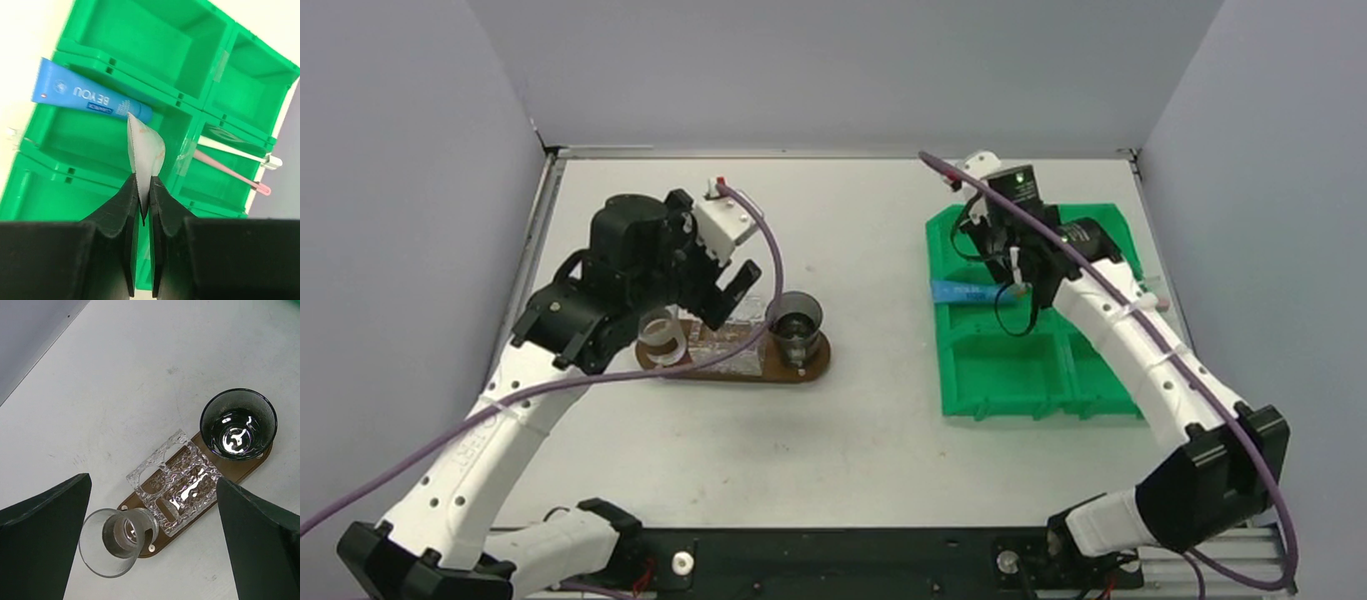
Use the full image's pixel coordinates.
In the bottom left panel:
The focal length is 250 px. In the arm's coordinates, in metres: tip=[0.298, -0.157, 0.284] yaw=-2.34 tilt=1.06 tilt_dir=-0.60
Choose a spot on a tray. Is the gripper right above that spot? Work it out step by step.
Tray: pixel (255, 464)
Where the gripper would land: (196, 486)
Gap right in the image ≈ 0.076 m
Gap up in the image ≈ 0.036 m
Image right, in the arm's axes = (cos(yaw), sin(yaw)) = (cos(-2.34), sin(-2.34)) = (-0.696, -0.718)
Image up, in the arm's axes = (-sin(yaw), cos(yaw)) = (0.718, -0.696)
Move = gap right × image right + gap up × image up = 0.076 × (-0.696, -0.718) + 0.036 × (0.718, -0.696) = (-0.027, -0.080) m
Target = tip + move = (0.298, -0.157) + (-0.027, -0.080) = (0.271, -0.237) m
Length of the move = √((-0.027)² + (-0.080)²) = 0.084 m
Lined up (within 0.02 m)? 0.084 ≥ 0.02, so no
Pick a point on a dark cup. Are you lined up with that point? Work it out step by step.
Dark cup: pixel (238, 422)
Where the gripper would land: (196, 486)
Gap right in the image ≈ 0.053 m
Gap up in the image ≈ 0.086 m
Image right, in the arm's axes = (cos(yaw), sin(yaw)) = (cos(-2.34), sin(-2.34)) = (-0.696, -0.718)
Image up, in the arm's axes = (-sin(yaw), cos(yaw)) = (0.718, -0.696)
Move = gap right × image right + gap up × image up = 0.053 × (-0.696, -0.718) + 0.086 × (0.718, -0.696) = (0.025, -0.098) m
Target = tip + move = (0.298, -0.157) + (0.025, -0.098) = (0.323, -0.255) m
Length of the move = √(0.025² + (-0.098)²) = 0.101 m
Lined up (within 0.02 m)? 0.101 ≥ 0.02, so no
